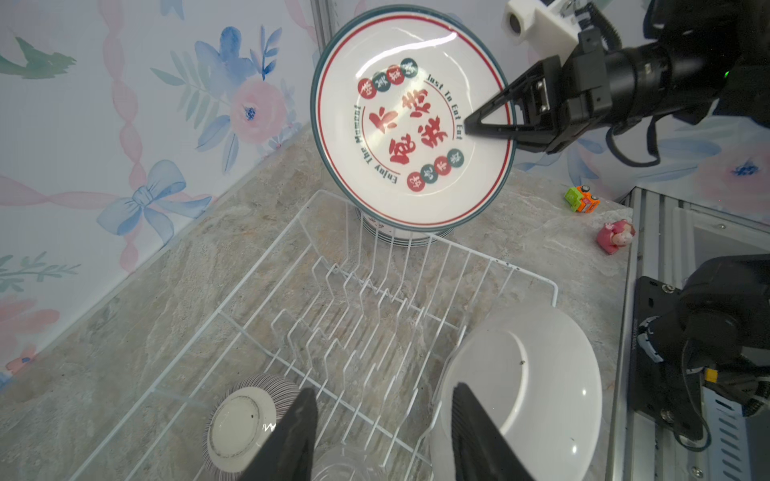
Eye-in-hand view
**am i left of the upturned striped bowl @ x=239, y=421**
No.

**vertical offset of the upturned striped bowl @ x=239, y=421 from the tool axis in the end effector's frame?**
Down by 17.7 cm.

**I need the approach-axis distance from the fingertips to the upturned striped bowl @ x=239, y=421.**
10.8 cm.

